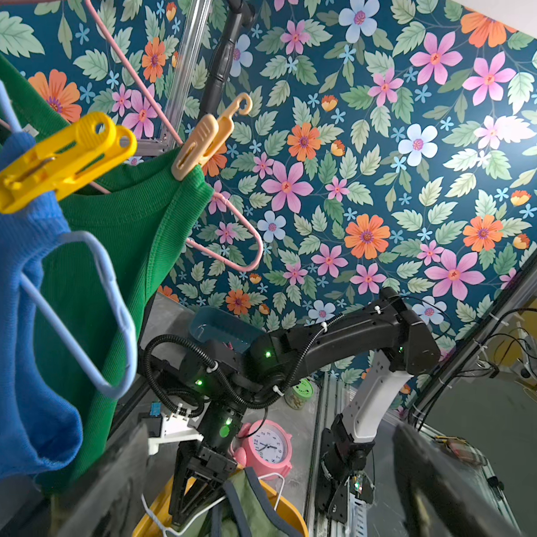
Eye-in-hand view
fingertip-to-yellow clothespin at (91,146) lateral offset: Left: 0.069 metres.
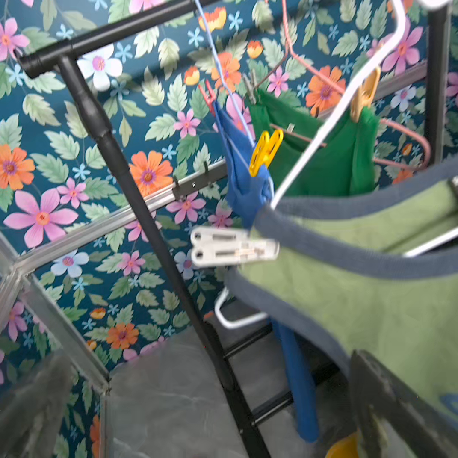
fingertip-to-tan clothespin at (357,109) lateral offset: Right: 0.164 metres.
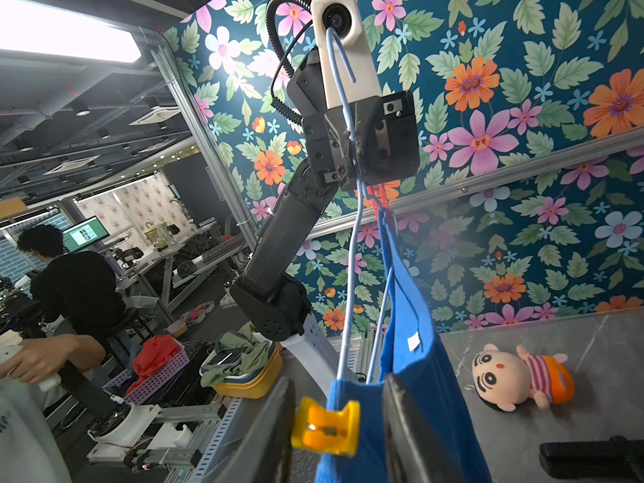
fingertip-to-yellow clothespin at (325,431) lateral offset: Left: 0.002 metres.
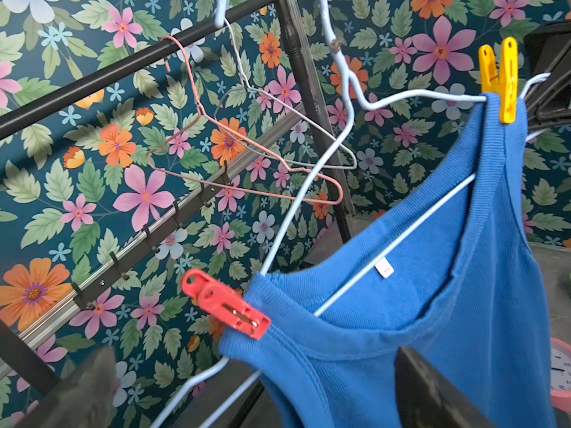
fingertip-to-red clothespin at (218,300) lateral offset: Left: 0.021 metres.
